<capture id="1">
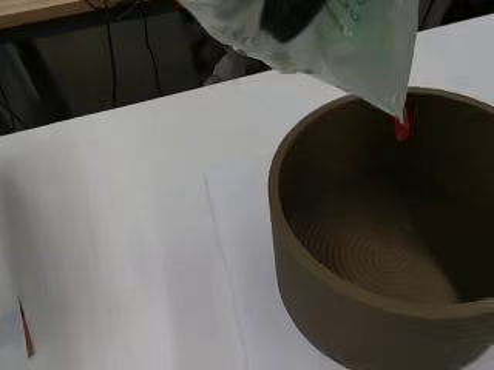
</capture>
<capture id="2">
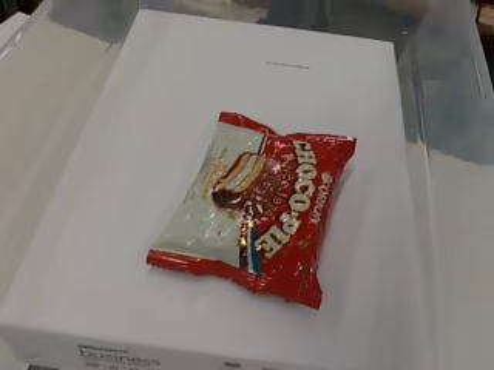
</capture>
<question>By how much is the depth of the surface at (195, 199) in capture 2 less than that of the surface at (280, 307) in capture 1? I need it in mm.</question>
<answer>78 mm</answer>
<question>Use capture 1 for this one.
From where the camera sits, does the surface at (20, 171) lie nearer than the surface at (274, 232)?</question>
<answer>no</answer>
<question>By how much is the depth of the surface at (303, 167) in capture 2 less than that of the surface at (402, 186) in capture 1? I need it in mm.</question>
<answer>111 mm</answer>
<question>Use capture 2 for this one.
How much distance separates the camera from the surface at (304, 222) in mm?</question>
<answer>252 mm</answer>
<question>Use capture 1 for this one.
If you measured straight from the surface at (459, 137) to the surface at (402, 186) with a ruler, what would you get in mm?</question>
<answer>60 mm</answer>
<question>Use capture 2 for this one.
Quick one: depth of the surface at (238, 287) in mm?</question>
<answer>245 mm</answer>
